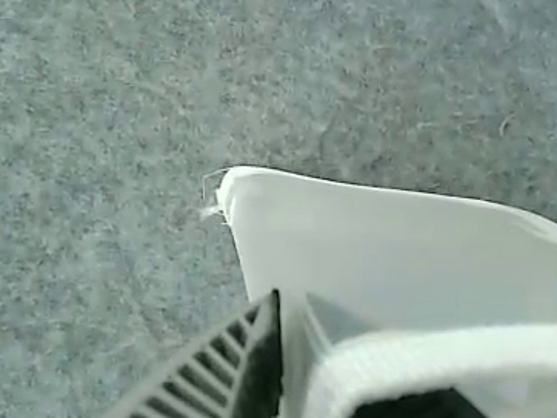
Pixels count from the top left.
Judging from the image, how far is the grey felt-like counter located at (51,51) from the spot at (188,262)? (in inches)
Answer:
Roughly 4.0 in
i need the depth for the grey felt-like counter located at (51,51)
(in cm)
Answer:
Roughly 29.6 cm
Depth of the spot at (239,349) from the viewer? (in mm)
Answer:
Roughly 117 mm
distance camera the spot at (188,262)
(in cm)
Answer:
Roughly 28.2 cm
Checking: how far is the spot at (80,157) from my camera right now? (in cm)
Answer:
Roughly 29.2 cm
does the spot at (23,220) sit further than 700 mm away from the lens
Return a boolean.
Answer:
False
